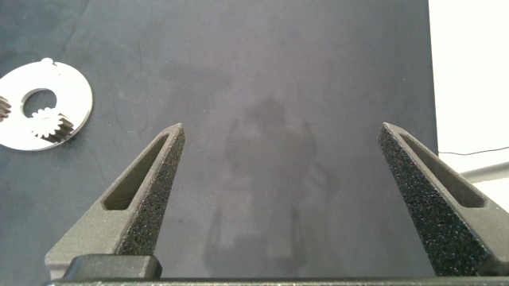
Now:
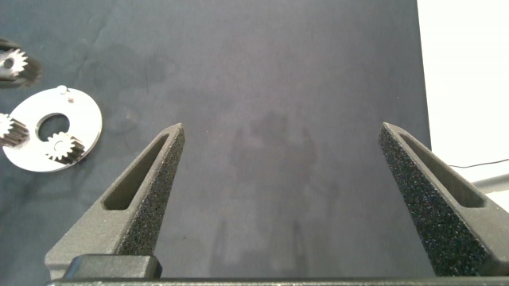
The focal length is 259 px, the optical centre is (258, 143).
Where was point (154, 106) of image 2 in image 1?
[148, 83]
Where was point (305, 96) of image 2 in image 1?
[307, 76]
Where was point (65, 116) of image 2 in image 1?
[52, 92]
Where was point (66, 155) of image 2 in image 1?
[53, 133]
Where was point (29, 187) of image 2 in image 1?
[13, 166]
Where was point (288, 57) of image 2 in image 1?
[290, 34]
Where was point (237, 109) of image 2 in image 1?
[236, 88]
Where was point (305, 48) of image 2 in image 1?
[309, 25]
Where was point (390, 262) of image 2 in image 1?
[391, 248]
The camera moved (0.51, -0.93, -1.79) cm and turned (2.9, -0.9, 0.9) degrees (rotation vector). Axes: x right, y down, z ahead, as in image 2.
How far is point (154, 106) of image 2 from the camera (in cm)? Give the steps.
Same point in image 1: (148, 83)
Lens distortion: small
Without the rotation = (148, 83) rotated by (-2.9, 0.9, -0.9) degrees = (153, 99)
Parallax in y = 99 - 106 = -7 px, too small to triangulate
Estimated depth ≈ 41.7 cm
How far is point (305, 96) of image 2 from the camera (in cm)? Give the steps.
Same point in image 1: (307, 76)
Lens distortion: small
Without the rotation = (307, 76) rotated by (-2.9, 0.9, -0.9) degrees = (310, 89)
Parallax in y = 89 - 96 = -7 px, too small to triangulate
Estimated depth ≈ 43.6 cm
